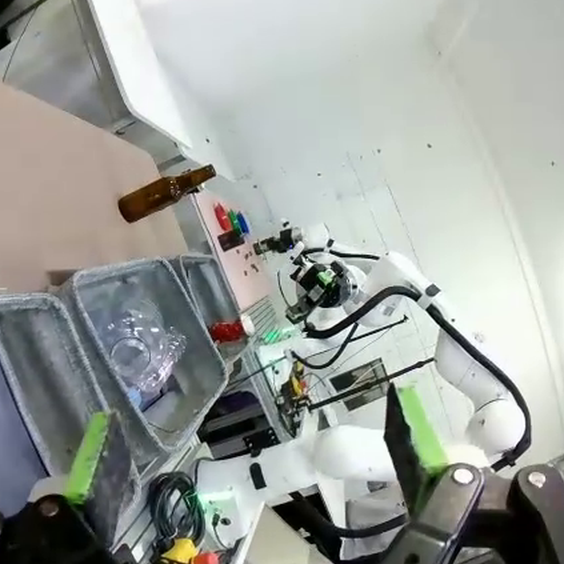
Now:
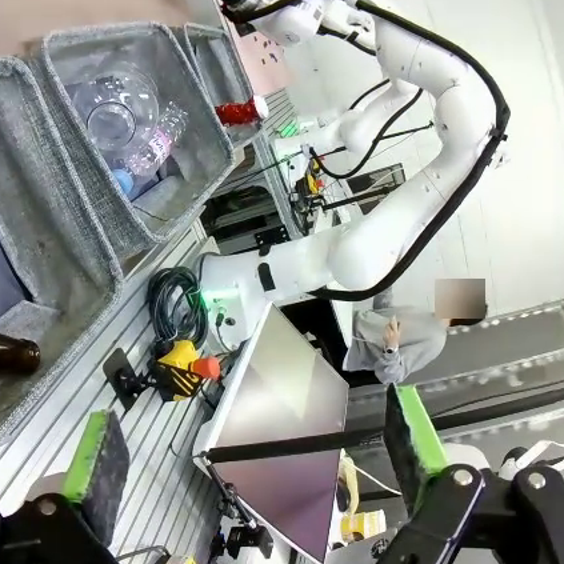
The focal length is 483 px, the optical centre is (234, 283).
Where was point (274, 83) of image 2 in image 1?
[256, 293]
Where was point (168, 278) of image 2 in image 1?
[167, 481]
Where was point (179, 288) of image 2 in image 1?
[177, 491]
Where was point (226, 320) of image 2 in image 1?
[221, 520]
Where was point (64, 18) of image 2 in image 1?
[79, 248]
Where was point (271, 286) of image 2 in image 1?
[262, 484]
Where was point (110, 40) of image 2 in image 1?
[120, 274]
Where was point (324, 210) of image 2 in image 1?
[310, 410]
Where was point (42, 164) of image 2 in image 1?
[73, 385]
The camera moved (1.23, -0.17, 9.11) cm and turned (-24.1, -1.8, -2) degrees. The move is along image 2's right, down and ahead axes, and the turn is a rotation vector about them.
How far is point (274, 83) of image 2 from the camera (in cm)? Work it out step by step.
In image 1: (256, 293)
Lens distortion: too large to triangulate
Depth by eye ≈ 213.6 cm
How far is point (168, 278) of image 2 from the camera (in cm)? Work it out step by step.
In image 1: (167, 481)
Lens distortion: too large to triangulate
Depth by eye ≈ 86.2 cm
